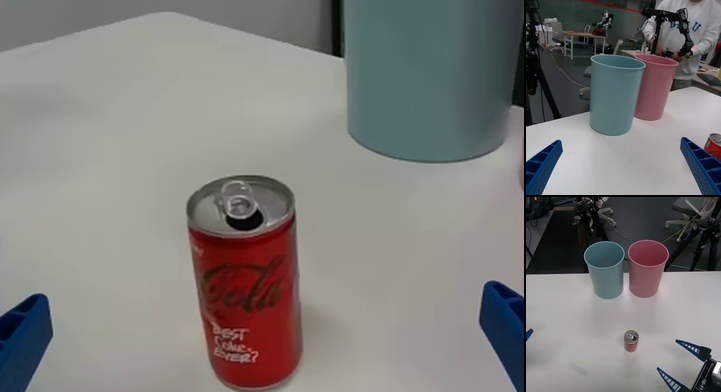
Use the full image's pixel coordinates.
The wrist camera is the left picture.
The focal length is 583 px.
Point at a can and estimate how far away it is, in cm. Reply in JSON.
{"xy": [247, 281], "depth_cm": 26.4}
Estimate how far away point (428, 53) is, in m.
0.457
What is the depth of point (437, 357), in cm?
31.1
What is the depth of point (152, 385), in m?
0.307
